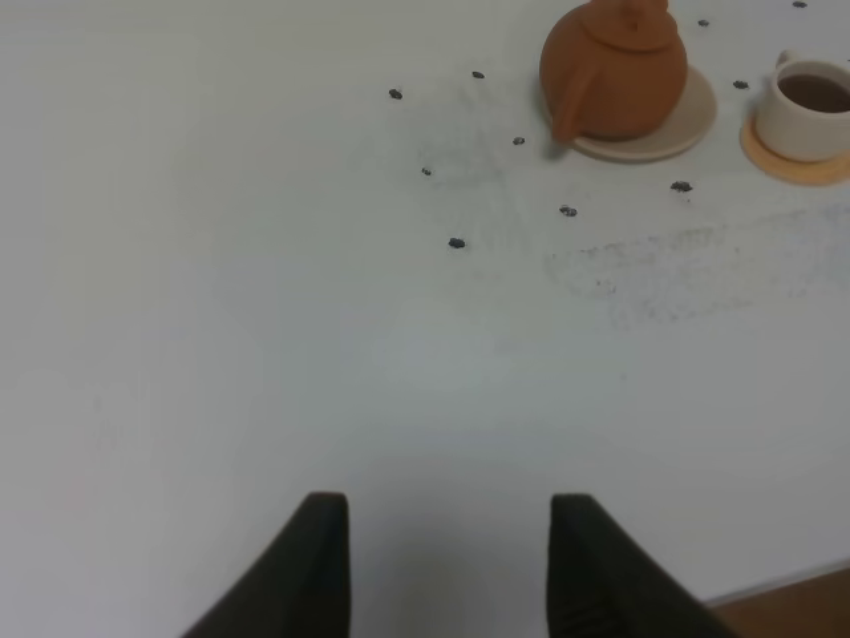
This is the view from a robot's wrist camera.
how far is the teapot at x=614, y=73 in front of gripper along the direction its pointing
385mm
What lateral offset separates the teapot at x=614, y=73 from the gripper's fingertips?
104mm right
